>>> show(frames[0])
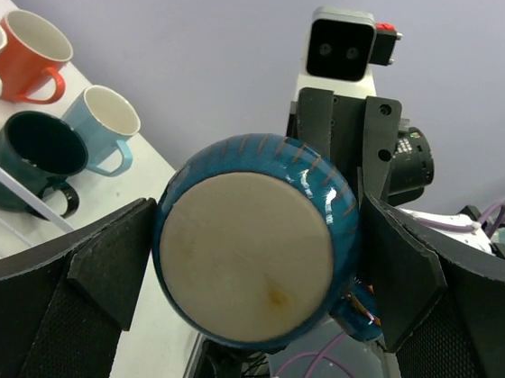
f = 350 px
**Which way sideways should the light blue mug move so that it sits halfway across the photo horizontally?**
right

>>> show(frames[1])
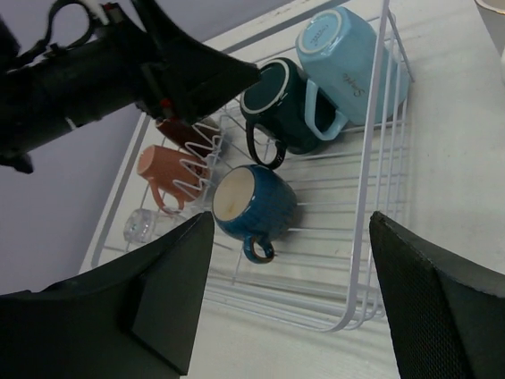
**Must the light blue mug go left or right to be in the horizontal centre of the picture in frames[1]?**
left

